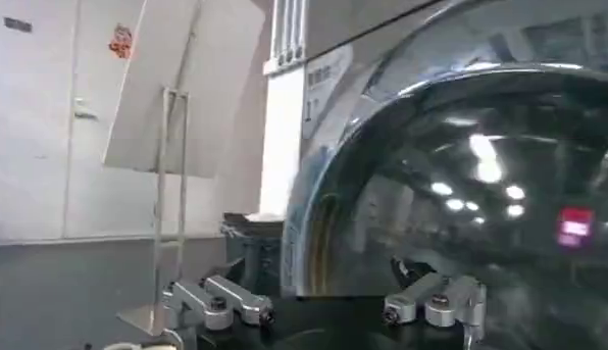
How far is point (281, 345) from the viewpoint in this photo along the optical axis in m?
0.12

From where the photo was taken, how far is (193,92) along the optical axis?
146.5cm

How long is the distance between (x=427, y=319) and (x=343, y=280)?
0.37 meters

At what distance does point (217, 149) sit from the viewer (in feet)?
5.37

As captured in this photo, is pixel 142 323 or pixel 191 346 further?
pixel 142 323

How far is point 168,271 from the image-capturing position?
6.642 feet

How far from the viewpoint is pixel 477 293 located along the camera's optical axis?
0.15 m

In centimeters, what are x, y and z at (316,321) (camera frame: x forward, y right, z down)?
(12.9, 0.5, 5.7)

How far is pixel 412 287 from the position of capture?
14.9cm

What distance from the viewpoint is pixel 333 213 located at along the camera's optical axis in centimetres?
47.9

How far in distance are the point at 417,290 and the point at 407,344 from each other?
32 millimetres

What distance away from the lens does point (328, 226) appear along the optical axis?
481 mm

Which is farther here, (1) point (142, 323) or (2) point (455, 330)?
(1) point (142, 323)

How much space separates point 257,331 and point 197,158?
60.20 inches

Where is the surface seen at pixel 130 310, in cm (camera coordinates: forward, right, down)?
(149.3, -78.4, 61.2)

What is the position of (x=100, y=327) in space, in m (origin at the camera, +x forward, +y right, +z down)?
(1.337, -0.825, 0.616)

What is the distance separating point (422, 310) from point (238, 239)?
1.66 meters

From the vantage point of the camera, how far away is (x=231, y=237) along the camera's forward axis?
1.78 m

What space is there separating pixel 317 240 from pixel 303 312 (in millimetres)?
345

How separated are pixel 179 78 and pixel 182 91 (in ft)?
0.18
